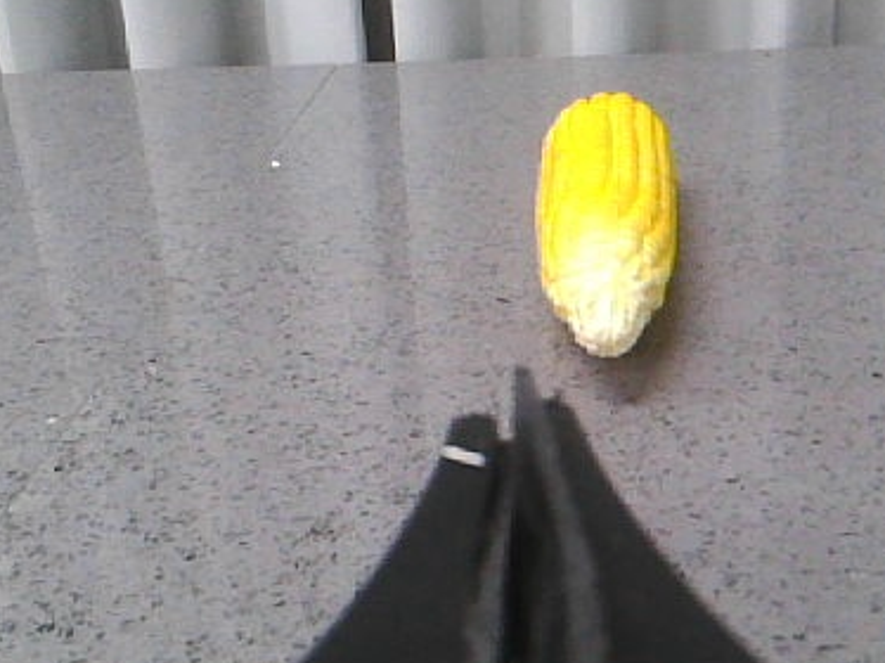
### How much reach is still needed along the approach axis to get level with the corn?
243 millimetres.

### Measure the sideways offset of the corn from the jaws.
Right 32 millimetres.

